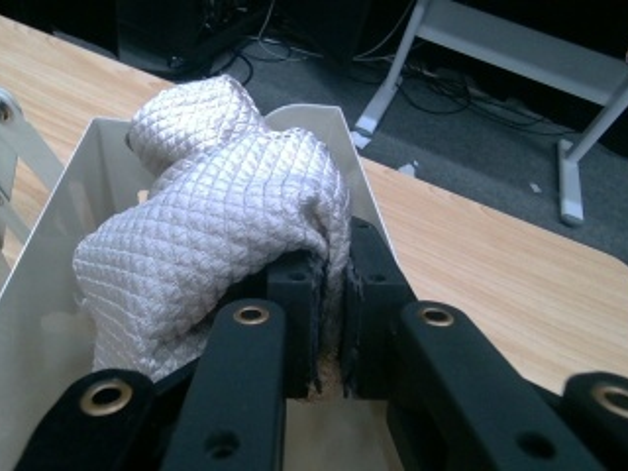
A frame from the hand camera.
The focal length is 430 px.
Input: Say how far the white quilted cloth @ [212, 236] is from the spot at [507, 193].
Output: ~154.8 centimeters
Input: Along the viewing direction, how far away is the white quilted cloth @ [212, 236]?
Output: ~8.4 centimeters
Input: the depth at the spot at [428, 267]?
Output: ~33.1 centimeters
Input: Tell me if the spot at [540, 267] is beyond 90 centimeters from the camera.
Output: nope
